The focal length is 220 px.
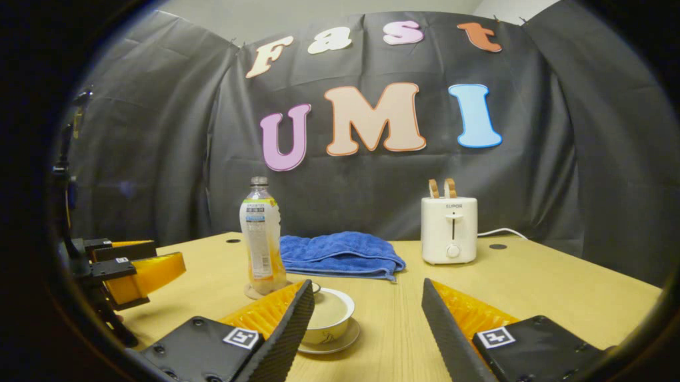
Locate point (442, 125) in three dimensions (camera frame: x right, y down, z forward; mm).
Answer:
(364, -278, 680)

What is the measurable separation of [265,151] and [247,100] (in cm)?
41.3

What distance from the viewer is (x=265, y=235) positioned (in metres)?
0.294

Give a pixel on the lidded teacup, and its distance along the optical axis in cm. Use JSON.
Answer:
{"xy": [333, 315], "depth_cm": 17.7}

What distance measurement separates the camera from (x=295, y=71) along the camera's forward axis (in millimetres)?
926

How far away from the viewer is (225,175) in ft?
3.229

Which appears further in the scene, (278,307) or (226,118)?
(226,118)

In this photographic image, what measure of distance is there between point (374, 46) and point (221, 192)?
1110 mm

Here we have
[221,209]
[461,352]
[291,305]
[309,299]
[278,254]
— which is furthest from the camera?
[221,209]

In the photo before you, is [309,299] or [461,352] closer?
[461,352]

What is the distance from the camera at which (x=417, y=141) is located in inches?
28.08

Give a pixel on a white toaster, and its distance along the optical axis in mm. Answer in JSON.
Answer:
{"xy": [449, 237], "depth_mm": 398}

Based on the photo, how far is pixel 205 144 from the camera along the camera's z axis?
1009 millimetres

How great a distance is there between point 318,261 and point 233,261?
9.21 inches

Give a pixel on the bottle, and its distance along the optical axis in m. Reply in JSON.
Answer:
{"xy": [261, 239], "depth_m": 0.291}

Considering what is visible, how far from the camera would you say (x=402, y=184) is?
0.733m

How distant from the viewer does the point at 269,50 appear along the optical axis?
103.5 cm

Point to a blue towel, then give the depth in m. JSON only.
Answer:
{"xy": [341, 254], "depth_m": 0.445}

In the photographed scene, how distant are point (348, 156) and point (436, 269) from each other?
563 millimetres

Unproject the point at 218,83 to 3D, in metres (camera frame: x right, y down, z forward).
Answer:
(-0.823, -0.784, 1.065)

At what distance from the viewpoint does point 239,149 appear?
967 millimetres
